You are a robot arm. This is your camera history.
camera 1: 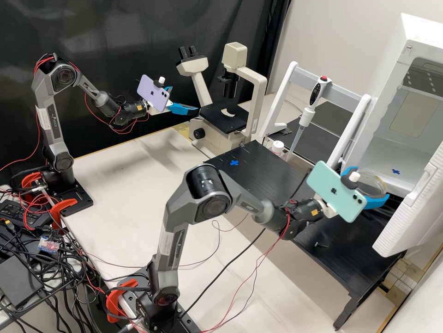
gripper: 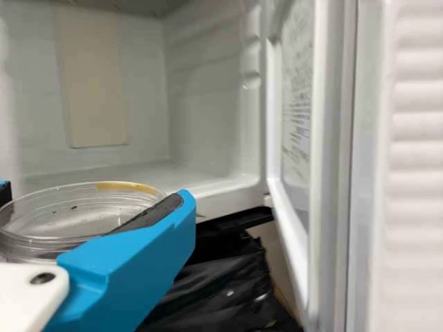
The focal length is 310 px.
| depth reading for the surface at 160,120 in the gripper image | 579 millimeters |
